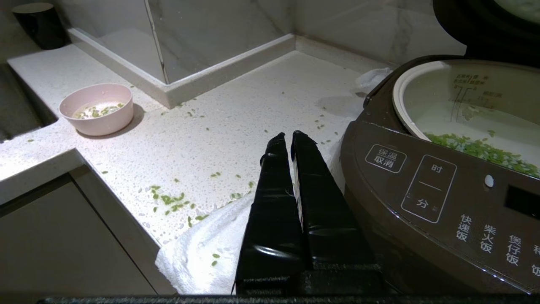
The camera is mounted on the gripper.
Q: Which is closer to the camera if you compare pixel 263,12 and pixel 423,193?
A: pixel 423,193
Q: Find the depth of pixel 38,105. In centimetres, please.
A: 66.4
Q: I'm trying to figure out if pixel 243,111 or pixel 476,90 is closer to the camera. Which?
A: pixel 476,90
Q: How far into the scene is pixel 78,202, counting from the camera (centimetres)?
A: 52.9
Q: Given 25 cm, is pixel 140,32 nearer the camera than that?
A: Nope.
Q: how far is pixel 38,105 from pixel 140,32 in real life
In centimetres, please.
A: 38.6
